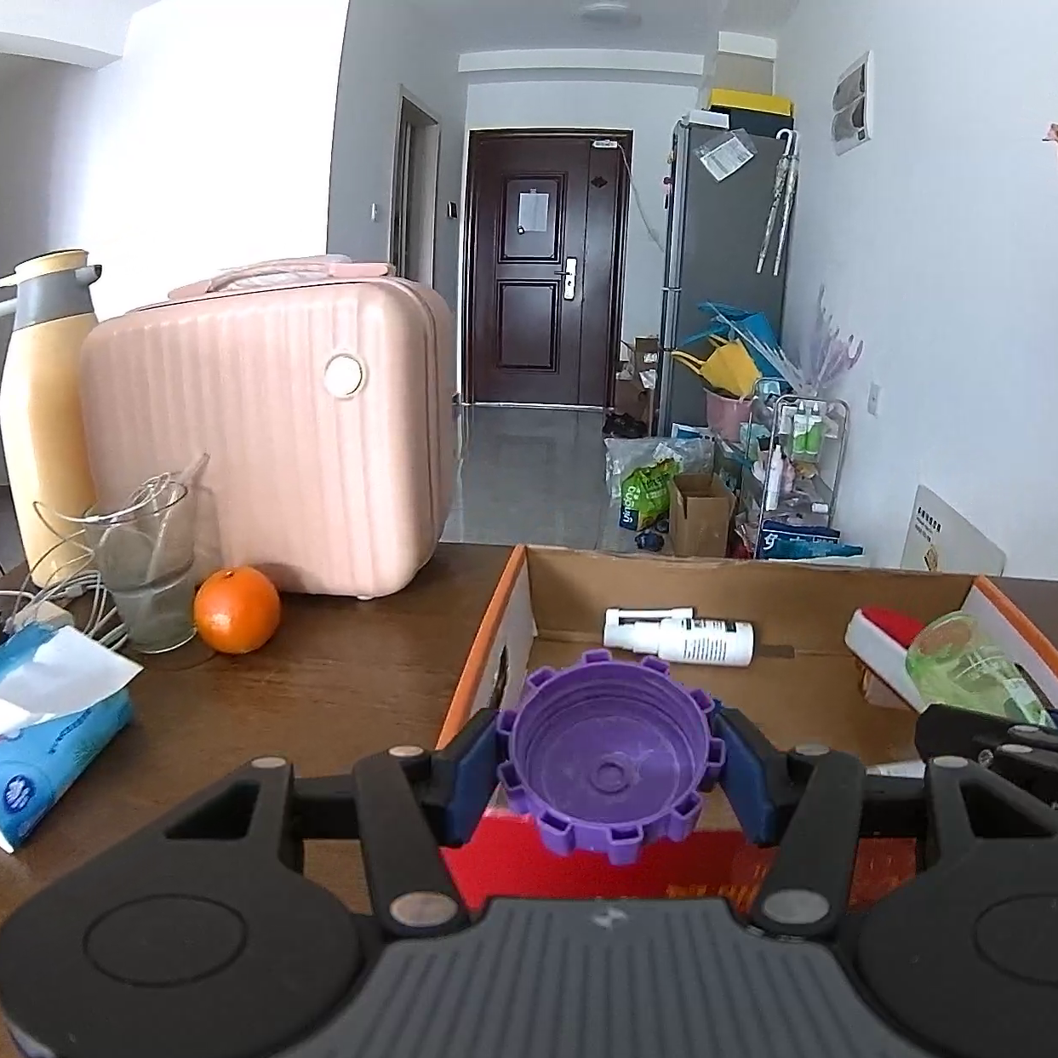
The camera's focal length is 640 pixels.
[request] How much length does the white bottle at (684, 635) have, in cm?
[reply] About 9.9 cm
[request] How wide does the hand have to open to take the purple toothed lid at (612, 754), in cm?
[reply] About 4.7 cm
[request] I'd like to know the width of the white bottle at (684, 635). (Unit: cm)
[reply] About 3.6 cm
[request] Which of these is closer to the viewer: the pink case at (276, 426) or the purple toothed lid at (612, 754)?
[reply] The purple toothed lid
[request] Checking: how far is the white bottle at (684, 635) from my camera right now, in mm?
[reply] About 407 mm
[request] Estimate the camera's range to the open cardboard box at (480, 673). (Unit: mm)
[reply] About 283 mm
